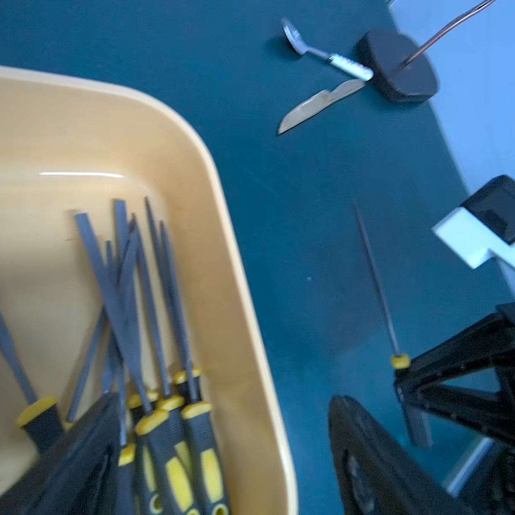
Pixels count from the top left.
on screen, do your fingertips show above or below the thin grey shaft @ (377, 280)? below
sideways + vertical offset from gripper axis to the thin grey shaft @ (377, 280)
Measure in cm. right 16.2, down 8.1
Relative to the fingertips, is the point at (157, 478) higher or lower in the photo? lower
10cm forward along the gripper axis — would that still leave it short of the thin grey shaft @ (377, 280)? yes
